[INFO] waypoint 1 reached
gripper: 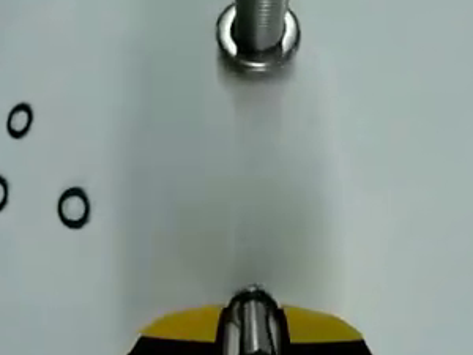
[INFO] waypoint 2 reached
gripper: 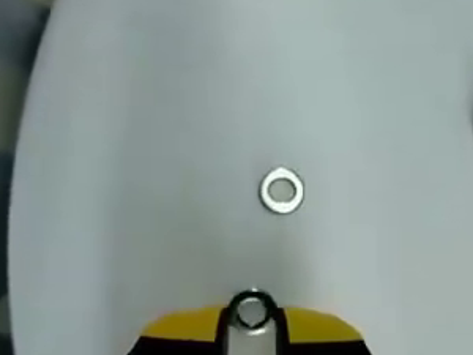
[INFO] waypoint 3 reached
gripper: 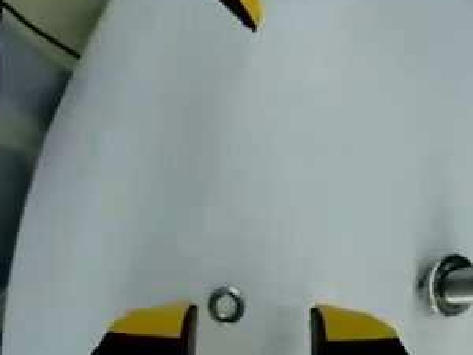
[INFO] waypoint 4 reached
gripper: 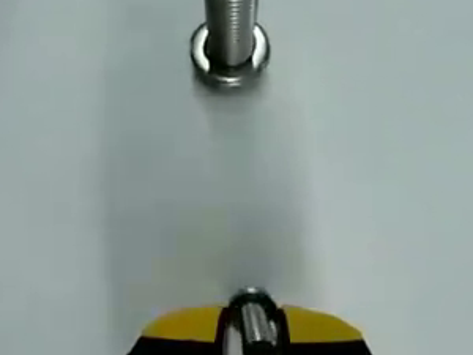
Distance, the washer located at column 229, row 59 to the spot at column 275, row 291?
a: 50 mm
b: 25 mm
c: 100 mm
c
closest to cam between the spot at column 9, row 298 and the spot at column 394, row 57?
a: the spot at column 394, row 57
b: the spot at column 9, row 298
b
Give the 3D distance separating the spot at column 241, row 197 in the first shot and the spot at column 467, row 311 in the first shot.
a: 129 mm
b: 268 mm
a
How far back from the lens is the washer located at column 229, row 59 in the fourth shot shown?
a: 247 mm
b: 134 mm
b
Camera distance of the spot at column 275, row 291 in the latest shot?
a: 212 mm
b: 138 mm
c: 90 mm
b
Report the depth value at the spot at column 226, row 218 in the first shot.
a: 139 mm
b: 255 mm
a
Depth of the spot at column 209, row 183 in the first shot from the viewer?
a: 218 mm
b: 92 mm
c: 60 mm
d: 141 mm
d
